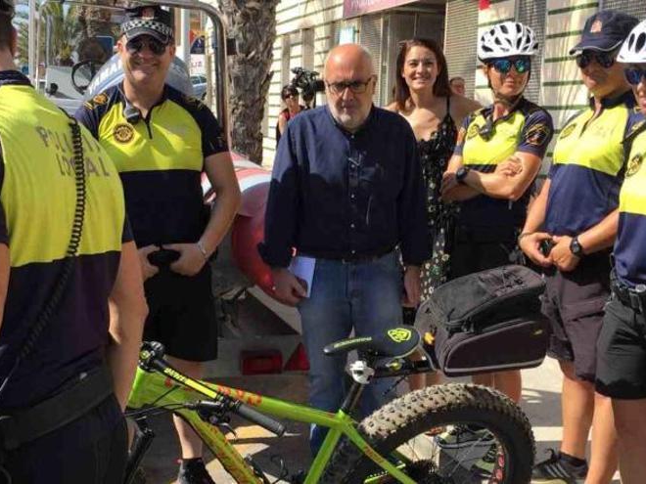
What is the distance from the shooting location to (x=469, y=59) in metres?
12.0

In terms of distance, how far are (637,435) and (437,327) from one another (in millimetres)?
788

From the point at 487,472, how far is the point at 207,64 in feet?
11.6

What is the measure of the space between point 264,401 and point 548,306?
4.40ft

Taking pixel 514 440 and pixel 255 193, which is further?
pixel 255 193

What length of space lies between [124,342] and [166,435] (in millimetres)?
2498

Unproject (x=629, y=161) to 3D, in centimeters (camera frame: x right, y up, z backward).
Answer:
(106, 28, -283)

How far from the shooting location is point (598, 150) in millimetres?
3106

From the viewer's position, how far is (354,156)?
331 centimetres

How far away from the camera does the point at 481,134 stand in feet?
12.2

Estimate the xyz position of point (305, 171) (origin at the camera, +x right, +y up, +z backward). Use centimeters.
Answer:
(-7, 29, -332)

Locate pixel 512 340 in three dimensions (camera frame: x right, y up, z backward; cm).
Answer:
(68, -35, -292)

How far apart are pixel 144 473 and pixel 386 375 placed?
1.32 metres

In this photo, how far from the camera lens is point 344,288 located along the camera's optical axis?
3.35 meters

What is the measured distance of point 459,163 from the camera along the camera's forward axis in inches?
149

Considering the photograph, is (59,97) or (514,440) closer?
(514,440)

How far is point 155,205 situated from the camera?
3156 mm

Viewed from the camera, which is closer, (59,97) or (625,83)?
(625,83)

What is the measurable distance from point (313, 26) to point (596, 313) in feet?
55.8

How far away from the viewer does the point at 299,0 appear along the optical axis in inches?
791

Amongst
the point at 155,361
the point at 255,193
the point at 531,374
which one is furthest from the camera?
the point at 531,374

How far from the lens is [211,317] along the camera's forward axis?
11.1ft

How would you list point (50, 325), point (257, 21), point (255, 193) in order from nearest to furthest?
point (50, 325) → point (255, 193) → point (257, 21)
